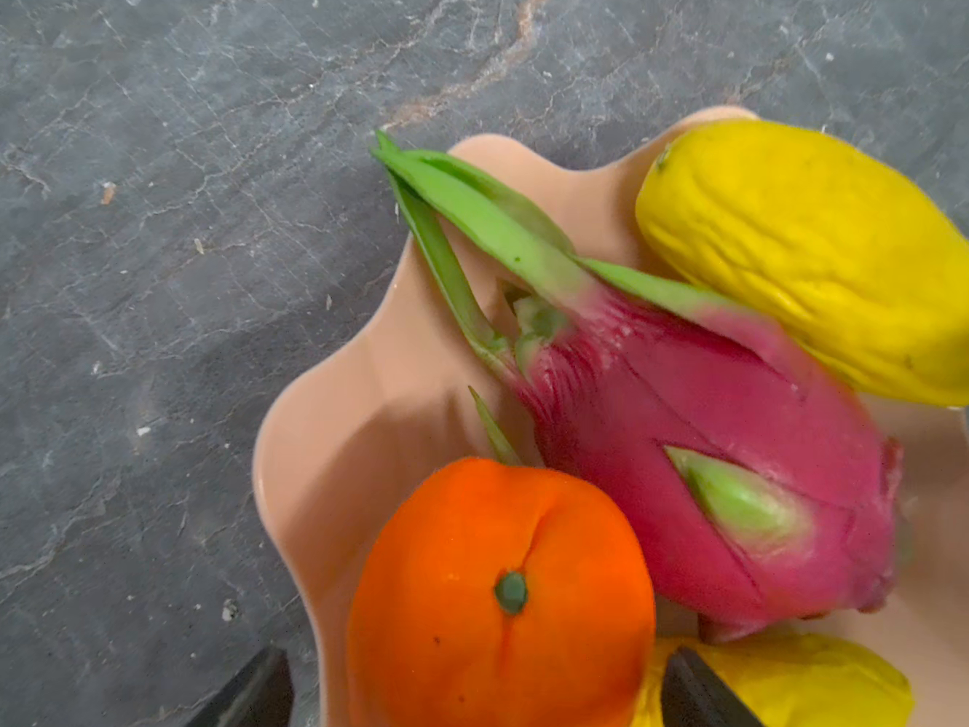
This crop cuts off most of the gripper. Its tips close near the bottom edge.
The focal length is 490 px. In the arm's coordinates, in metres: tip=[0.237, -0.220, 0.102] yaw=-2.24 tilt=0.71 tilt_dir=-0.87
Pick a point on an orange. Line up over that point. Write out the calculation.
Orange: pixel (499, 636)
Going straight down, the gripper lands at: (466, 684)
Offset right in the image ≈ 0.005 m
Offset up in the image ≈ 0.009 m
Image right, in the arm's axes = (cos(yaw), sin(yaw)) = (cos(-2.24), sin(-2.24)) = (-0.620, -0.784)
Image up, in the arm's axes = (-sin(yaw), cos(yaw)) = (0.784, -0.620)
Move = offset right * image right + offset up * image up = 0.005 * (-0.620, -0.784) + 0.009 * (0.784, -0.620) = (0.004, -0.009) m
Target = tip + move = (0.237, -0.220) + (0.004, -0.009) = (0.241, -0.229) m
Length of the move = sqrt(0.004^2 + (-0.009)^2) = 0.010 m
Lined up before the move (within 0.02 m)? 0.010 < 0.02, so yes
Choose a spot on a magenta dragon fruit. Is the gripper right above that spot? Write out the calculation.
Magenta dragon fruit: pixel (710, 463)
Going straight down, the gripper lands at: (466, 684)
Offset right in the image ≈ 0.061 m
Offset up in the image ≈ 0.042 m
Image right, in the arm's axes = (cos(yaw), sin(yaw)) = (cos(-2.24), sin(-2.24)) = (-0.620, -0.784)
Image up, in the arm's axes = (-sin(yaw), cos(yaw)) = (0.784, -0.620)
Move = offset right * image right + offset up * image up = 0.061 * (-0.620, -0.784) + 0.042 * (0.784, -0.620) = (-0.005, -0.074) m
Target = tip + move = (0.237, -0.220) + (-0.005, -0.074) = (0.232, -0.294) m
Length of the move = sqrt((-0.005)^2 + (-0.074)^2) = 0.074 m
Lined up (within 0.02 m)? 0.074 >= 0.02, so no
